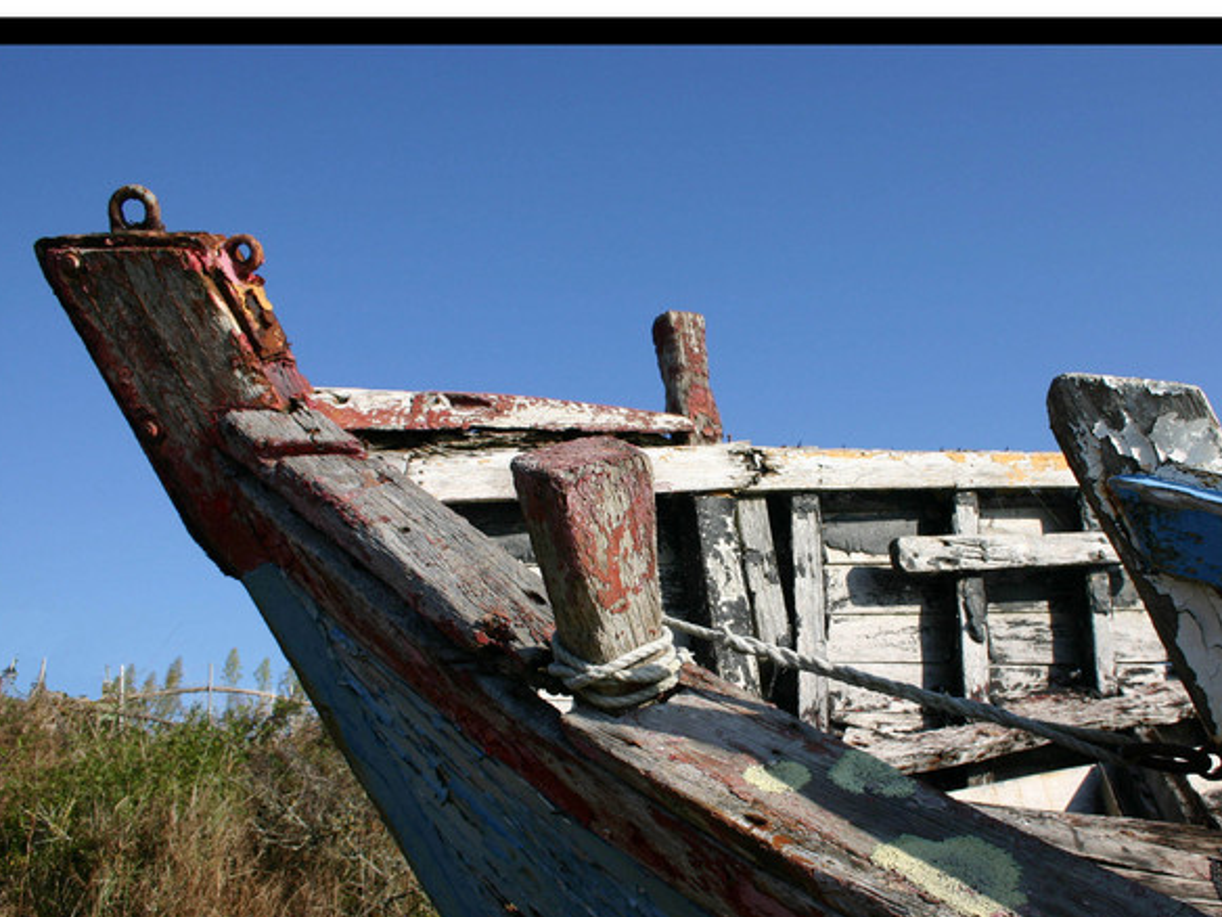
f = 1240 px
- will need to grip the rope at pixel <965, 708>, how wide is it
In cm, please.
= 2
